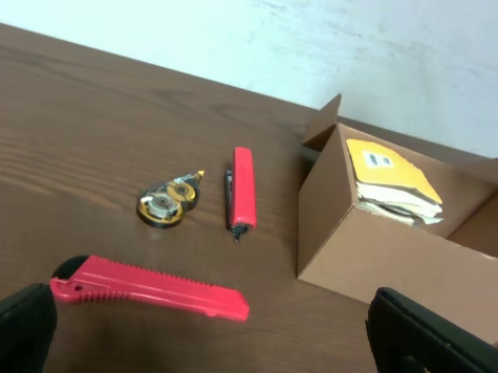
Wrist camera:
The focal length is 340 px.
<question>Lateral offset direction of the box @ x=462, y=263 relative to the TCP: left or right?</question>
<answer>right</answer>
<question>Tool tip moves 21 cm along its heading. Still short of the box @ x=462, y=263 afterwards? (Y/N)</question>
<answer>N</answer>
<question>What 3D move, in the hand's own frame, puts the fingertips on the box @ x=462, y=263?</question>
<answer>right: 18.6 cm, down: 8.8 cm, forward: 12.7 cm</answer>
